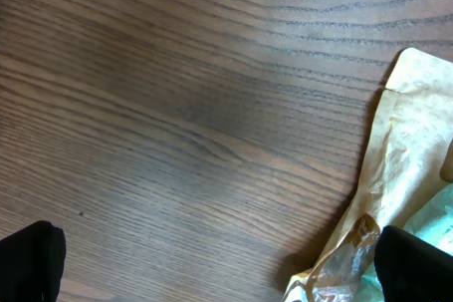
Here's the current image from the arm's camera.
* **lateral move to align with the beige-and-brown snack bag at (451, 127):** 0.138m to the right.
* **the beige-and-brown snack bag at (451, 127) distance along gripper axis:** 0.097m.
